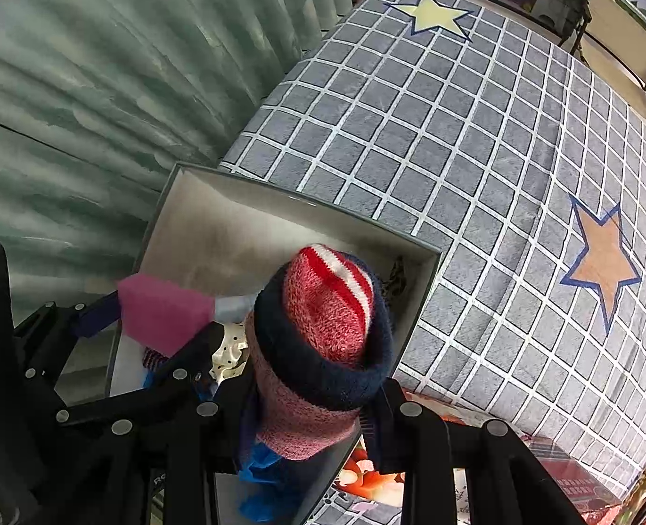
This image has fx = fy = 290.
What distance is the point at (526, 333) from the camera at? [mm] Answer in a sentence.
In camera coordinates, the point at (526, 333) has a depth of 226 millimeters.
What distance is the point at (336, 329) from the camera at? [mm] Answer in a sentence.
In camera coordinates, the point at (336, 329) has a depth of 85 millimeters.
What distance is the point at (236, 112) from the camera at? [mm] Answer in a sentence.
In camera coordinates, the point at (236, 112) has a depth of 794 millimeters.
What distance is the point at (413, 145) from the camera at? [mm] Answer in a sentence.
In camera coordinates, the point at (413, 145) has a depth of 265 millimeters.
What distance is the point at (449, 316) from the camera at? [mm] Answer in a sentence.
In camera coordinates, the point at (449, 316) has a depth of 242 millimeters.
